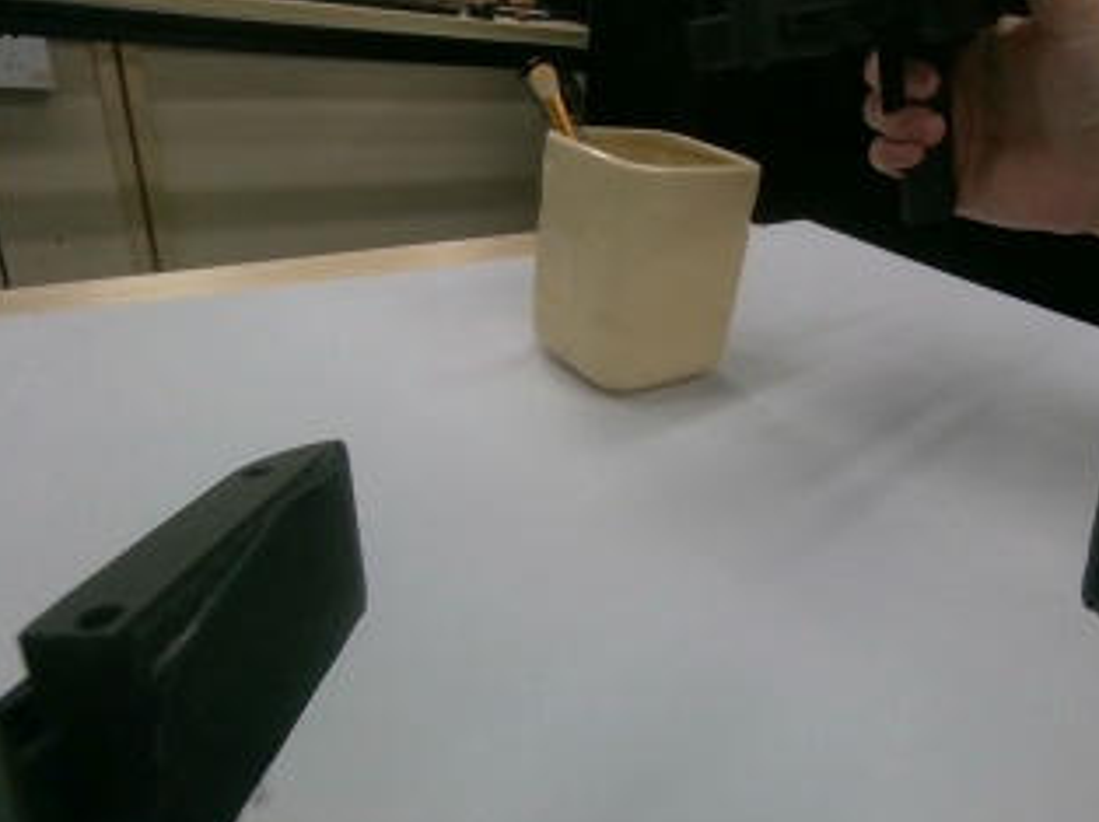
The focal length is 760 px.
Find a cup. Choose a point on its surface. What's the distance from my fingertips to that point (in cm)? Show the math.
Where the fingertips would meet: at (713, 467), depth: about 11.4 cm
Cup: at (642, 260), depth: about 33.1 cm
Ahead = object depth - fingertip depth = 33.1 - 11.4 = 21.7 cm
Right of the fingertips: about -1.2 cm
Down from the fingertips: about -7.6 cm
Total distance = sqrt(ahead^2 + right^2 + down^2) = sqrt(21.7^2 + (-1.2)^2 + (-7.6)^2) = 23.0 cm
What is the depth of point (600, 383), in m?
0.366
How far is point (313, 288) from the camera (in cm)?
42.9
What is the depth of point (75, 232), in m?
1.245
